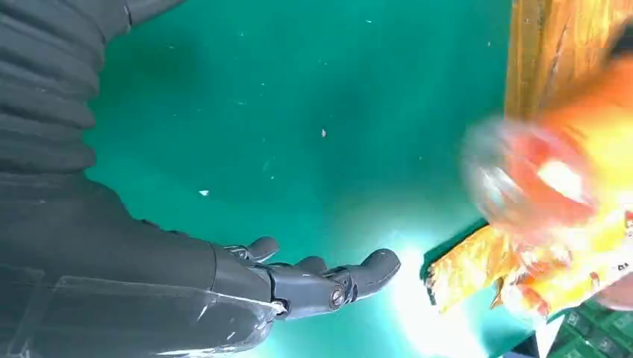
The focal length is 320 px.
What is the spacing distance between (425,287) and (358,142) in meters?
0.249

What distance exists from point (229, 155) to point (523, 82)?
0.808ft

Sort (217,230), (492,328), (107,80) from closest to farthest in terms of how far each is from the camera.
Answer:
1. (107,80)
2. (217,230)
3. (492,328)

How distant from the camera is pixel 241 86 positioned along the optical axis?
0.182 m

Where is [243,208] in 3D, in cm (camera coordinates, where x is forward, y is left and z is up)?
(22.5, 5.1, -1.9)

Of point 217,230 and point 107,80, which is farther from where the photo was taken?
point 217,230

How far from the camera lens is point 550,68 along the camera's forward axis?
0.881 ft

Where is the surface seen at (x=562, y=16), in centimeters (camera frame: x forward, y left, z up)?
(24.2, -18.6, 12.5)

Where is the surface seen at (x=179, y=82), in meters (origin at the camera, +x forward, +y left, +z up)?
(0.167, 0.071, 0.052)

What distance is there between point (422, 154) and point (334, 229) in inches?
3.85

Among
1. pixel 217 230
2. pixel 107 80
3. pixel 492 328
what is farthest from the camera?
pixel 492 328

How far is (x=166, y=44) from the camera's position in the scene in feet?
0.512

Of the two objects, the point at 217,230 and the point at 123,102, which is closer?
the point at 123,102

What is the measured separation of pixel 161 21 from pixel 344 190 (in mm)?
164

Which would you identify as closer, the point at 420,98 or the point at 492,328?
the point at 420,98

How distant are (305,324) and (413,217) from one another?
155 millimetres

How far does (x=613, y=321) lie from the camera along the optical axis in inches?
90.40

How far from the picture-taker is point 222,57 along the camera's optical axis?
17.0cm

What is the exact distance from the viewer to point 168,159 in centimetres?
18.6

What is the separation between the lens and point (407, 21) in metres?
0.203

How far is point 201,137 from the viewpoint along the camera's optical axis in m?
0.187

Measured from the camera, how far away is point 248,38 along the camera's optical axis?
0.170 metres

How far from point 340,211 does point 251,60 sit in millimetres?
139
